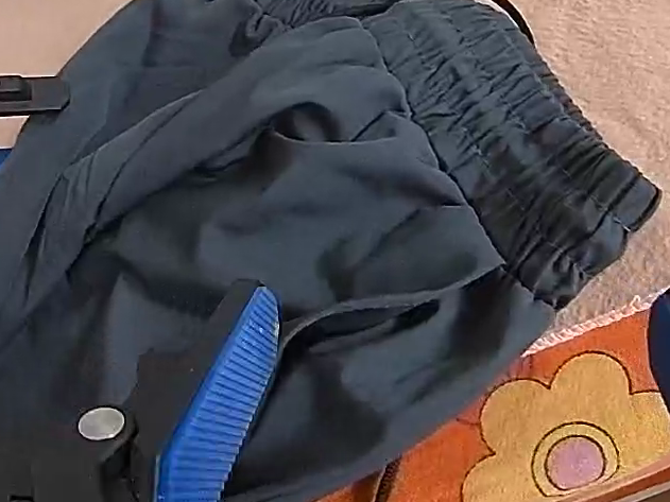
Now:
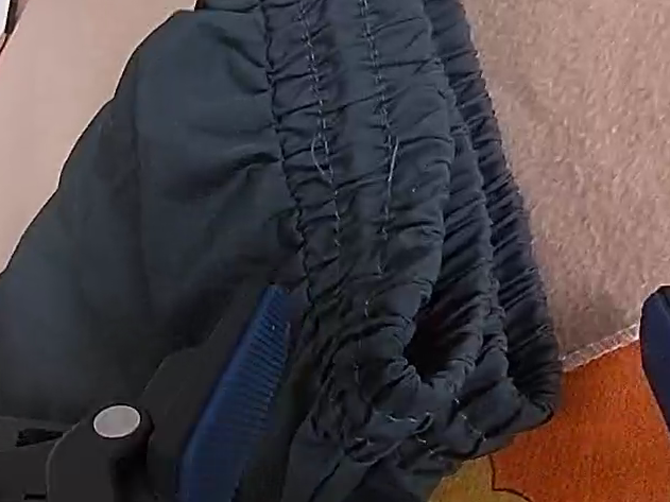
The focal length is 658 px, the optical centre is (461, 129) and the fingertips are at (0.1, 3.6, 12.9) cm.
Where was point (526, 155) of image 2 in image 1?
[635, 157]
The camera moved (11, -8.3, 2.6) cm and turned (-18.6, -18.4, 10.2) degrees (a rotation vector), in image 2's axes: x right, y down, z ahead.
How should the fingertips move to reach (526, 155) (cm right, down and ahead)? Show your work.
Same point in image 1: (635, 157)
Lens distortion: small
Corrected for the turn = (635, 157) rotated by (18.6, 18.4, -10.2) degrees = (891, -137)
Shift in x = 891 - 526 = 365 px
Pixels from centre = 891 - 461 = 430 px
Depth = (focal length × move right - pixels from centre × move ahead) / shift = (658 × 11 - 430 × 2.6) / 365 = (7238 - 1118) / 365 = 6120 / 365 = 16.8 cm
Right of the camera = (x - centre x) × depth / focal length = (526 - 461) × 16.8 / 658 = 1.7 cm
Down from the camera = (y - centre y) × depth / focal length = (155 - 129) × 16.8 / 658 = 0.7 cm
From the fingertips = (right, down, depth) - fingertips = (1.7, 0.7, 16.8) - (0.1, 3.6, 12.9) = (1.6, -2.9, 3.9) cm
Between the fingers? no
